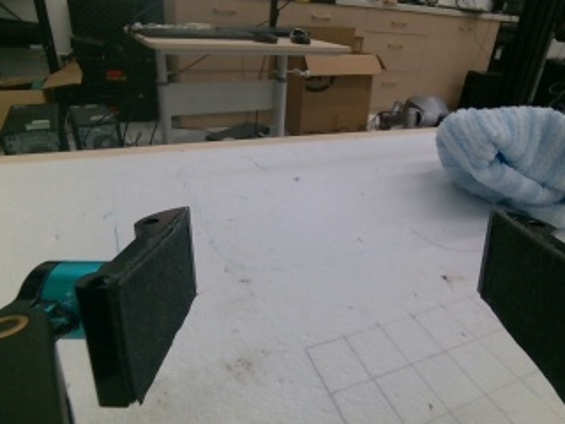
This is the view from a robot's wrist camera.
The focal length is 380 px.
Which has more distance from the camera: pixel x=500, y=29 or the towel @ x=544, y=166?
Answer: Probably pixel x=500, y=29.
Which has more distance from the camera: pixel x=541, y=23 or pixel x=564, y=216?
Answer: Probably pixel x=541, y=23.
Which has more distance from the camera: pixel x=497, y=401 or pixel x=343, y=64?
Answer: Probably pixel x=343, y=64.
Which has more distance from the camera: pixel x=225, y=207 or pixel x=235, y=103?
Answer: Probably pixel x=235, y=103.
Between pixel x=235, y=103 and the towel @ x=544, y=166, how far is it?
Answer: I get 1.821 meters.
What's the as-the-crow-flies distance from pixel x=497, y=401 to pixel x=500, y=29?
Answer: Looks like 3.642 meters.
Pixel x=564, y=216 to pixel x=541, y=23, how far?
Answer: About 1.405 meters, straight-line.
